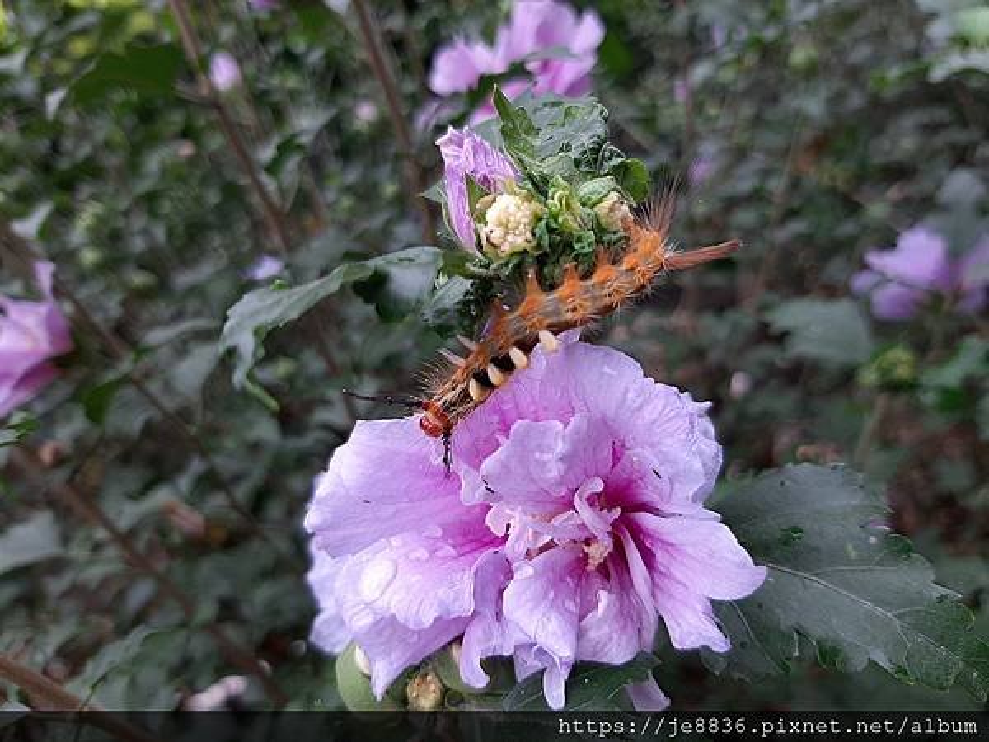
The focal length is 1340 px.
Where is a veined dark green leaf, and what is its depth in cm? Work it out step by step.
Location: (294, 302)
Edges: (220, 345), (440, 258)
Span in pixels = √((440 − 220)² + (345 − 258)²) = 237 px
Real span ≈ 3.7 cm
Distance from the camera = focal length × real span / span in pixels = 1340 × 3.7 / 237 = 20.9 cm
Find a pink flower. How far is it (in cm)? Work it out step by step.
Location: (529, 528)
Edges: (312, 571), (711, 488)
Span in pixels = √((711 − 312)² + (571 − 488)²) = 408 px
Real span ≈ 6.0 cm
Distance from the camera = focal length × real span / span in pixels = 1340 × 6.0 / 408 = 19.7 cm
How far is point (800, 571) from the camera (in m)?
0.21
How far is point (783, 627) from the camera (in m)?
0.21
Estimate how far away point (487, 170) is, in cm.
20.3
